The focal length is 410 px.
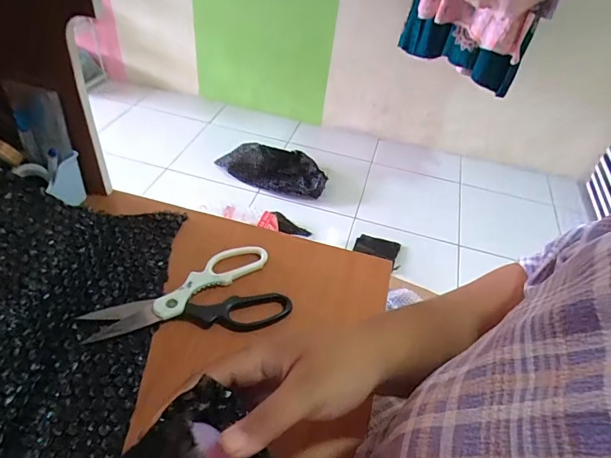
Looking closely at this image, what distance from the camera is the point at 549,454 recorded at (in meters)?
0.169

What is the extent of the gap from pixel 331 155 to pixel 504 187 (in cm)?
77.0

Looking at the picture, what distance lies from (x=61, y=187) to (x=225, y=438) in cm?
40.7

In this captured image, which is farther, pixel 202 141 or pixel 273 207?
pixel 202 141

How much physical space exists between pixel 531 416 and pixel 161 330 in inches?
12.72

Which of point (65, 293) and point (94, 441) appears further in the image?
point (65, 293)

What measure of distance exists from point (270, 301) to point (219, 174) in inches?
51.33

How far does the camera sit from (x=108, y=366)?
36.6 cm

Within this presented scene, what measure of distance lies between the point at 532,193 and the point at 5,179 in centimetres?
189.5

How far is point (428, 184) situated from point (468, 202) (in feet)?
0.622

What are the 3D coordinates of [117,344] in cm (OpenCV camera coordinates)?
(-17.3, 10.6, 38.0)

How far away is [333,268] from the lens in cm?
48.1

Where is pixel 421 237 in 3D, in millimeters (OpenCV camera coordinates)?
(438, 32, 1565)

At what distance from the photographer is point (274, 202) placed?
1609 mm

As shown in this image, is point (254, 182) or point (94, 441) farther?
point (254, 182)

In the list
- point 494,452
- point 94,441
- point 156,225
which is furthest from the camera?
point 156,225

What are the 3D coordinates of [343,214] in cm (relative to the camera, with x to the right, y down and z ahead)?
(15.1, -5.7, 162.2)

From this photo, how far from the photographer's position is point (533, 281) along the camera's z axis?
32.2 centimetres

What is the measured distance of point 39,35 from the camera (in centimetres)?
39.2

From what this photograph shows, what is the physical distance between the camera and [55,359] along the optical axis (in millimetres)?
365

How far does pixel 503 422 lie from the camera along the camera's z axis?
18.8cm

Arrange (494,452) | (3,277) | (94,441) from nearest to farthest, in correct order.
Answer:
(494,452) < (94,441) < (3,277)

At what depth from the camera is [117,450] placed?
32.2 centimetres
